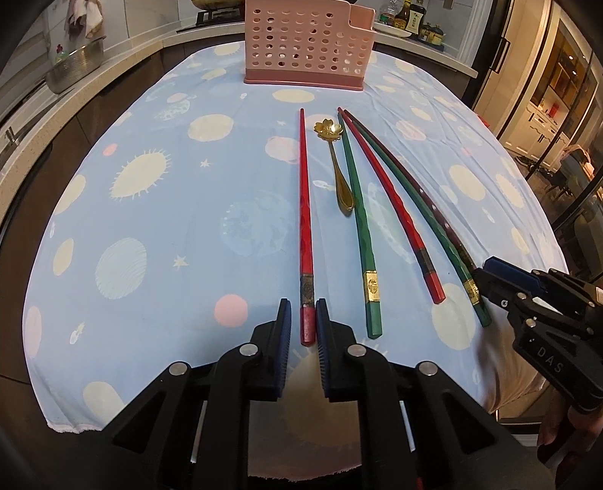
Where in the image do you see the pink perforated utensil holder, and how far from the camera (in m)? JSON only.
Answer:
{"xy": [308, 48], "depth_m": 0.235}

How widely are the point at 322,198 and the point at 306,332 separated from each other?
0.095 meters

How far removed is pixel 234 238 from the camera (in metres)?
0.144

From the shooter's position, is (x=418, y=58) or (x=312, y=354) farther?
(x=418, y=58)

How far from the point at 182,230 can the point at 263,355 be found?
10.7 cm

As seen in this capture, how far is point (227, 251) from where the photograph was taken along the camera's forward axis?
5.46 inches

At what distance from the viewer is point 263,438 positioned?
86mm

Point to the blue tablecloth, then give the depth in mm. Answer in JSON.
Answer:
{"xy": [169, 196], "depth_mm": 158}

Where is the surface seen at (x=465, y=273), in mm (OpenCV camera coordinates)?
(122, 21, 142)

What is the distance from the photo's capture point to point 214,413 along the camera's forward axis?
0.157 feet

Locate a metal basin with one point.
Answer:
(75,66)

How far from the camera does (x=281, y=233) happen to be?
149mm

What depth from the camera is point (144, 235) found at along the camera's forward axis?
138 mm

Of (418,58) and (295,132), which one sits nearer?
(295,132)

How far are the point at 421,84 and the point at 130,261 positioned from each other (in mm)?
606

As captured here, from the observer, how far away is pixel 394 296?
13.3cm

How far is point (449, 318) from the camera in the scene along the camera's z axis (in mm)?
126

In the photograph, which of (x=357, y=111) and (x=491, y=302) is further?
(x=357, y=111)

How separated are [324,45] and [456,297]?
0.331m

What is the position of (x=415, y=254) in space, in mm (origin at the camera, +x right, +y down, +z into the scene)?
(79, 7, 149)

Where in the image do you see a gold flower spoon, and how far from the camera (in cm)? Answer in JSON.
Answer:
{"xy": [338, 164], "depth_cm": 18.9}
